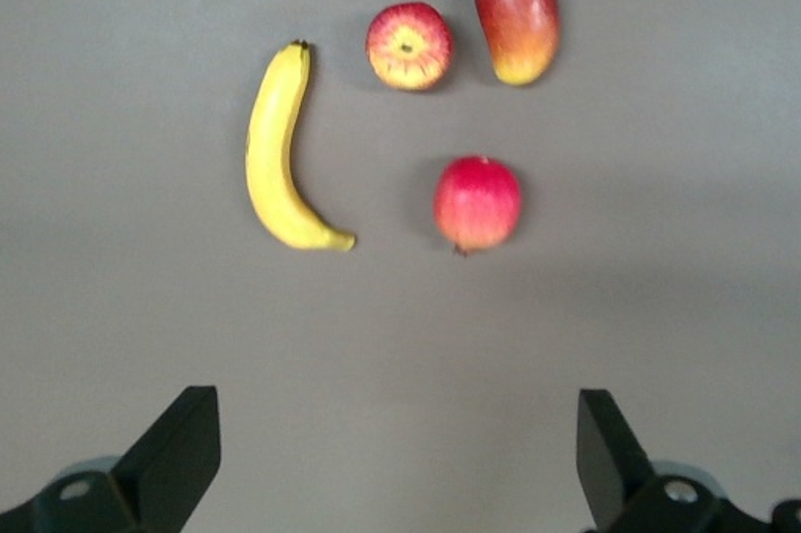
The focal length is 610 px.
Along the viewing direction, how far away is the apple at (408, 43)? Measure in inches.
19.2
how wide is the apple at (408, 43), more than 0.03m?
Yes.
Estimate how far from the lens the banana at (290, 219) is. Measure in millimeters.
544
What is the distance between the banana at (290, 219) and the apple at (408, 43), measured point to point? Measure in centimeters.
18.8
